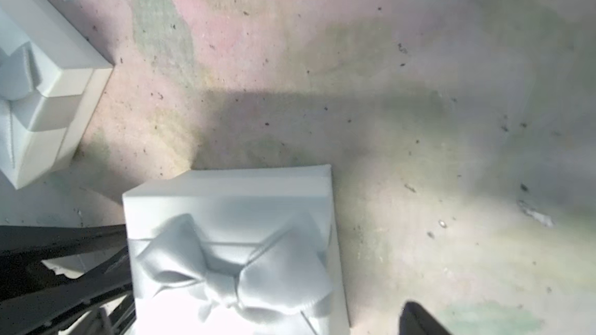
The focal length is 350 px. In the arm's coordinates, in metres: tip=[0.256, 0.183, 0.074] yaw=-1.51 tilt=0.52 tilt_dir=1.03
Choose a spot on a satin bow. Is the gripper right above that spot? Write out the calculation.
Satin bow: pixel (281, 282)
Where the gripper would land: (269, 288)
Error right in the image ≈ 0.004 m
Error up in the image ≈ 0.002 m
Image right, in the arm's axes = (cos(yaw), sin(yaw)) = (cos(-1.51), sin(-1.51)) = (0.061, -0.998)
Image up, in the arm's axes = (-sin(yaw), cos(yaw)) = (0.998, 0.061)
Move = error right × image right + error up × image up = 0.004 × (0.061, -0.998) + 0.002 × (0.998, 0.061) = (0.002, -0.004) m
Goal = tip + move = (0.256, 0.183) + (0.002, -0.004) = (0.258, 0.179) m
Distance to move = √(0.002² + (-0.004)²) = 0.004 m
Lined up (within 0.02 m)? 0.004 < 0.02, so yes
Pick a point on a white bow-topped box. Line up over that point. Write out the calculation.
White bow-topped box: pixel (26, 75)
Where the gripper would land: (269, 288)
Error right in the image ≈ -0.119 m
Error up in the image ≈ 0.057 m
Image right, in the arm's axes = (cos(yaw), sin(yaw)) = (cos(-1.51), sin(-1.51)) = (0.061, -0.998)
Image up, in the arm's axes = (-sin(yaw), cos(yaw)) = (0.998, 0.061)
Move = error right × image right + error up × image up = -0.119 × (0.061, -0.998) + 0.057 × (0.998, 0.061) = (0.050, 0.122) m
Goal = tip + move = (0.256, 0.183) + (0.050, 0.122) = (0.306, 0.305) m
Distance to move = √(0.050² + 0.122²) = 0.132 m
Lined up already (within 0.02 m)? 0.132 ≥ 0.02, so no
